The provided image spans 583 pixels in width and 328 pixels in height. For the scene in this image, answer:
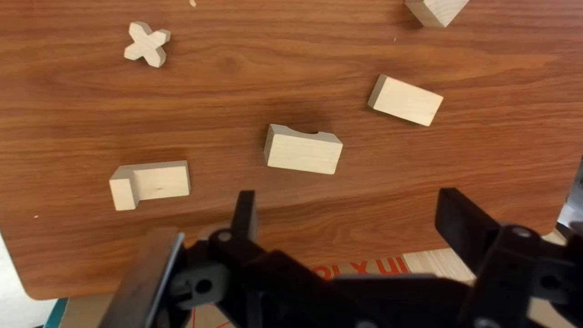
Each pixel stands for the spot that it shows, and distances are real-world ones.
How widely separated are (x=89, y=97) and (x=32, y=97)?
42 mm

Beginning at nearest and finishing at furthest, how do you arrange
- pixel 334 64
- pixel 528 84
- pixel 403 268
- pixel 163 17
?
pixel 163 17 < pixel 334 64 < pixel 528 84 < pixel 403 268

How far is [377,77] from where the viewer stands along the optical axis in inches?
11.96

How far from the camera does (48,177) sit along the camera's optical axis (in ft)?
0.97

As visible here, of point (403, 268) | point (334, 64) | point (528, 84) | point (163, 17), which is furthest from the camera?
point (403, 268)

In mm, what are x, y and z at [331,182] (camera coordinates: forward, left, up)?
(344, -41, -18)

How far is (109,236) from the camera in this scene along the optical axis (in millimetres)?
331

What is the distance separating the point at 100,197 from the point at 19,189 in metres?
0.07

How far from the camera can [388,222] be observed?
0.38 meters

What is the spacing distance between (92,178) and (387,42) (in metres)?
0.29

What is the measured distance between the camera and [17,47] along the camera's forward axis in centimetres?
25.1

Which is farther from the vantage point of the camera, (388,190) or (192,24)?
(388,190)

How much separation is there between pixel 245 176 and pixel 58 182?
0.17 meters

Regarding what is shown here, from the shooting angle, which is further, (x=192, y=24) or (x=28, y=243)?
(x=28, y=243)

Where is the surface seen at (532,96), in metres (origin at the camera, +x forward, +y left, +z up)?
(0.338, -0.243, 0.070)

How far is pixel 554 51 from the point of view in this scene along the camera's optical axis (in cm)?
32.1

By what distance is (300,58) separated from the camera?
286mm

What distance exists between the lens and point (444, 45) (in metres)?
0.30

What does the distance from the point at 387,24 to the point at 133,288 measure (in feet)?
0.91

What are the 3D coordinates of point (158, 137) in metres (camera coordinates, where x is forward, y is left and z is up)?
(0.296, 0.118, 0.025)

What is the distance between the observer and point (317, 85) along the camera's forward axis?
0.977 feet

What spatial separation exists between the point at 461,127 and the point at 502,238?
257mm

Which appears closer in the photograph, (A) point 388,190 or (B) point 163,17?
(B) point 163,17
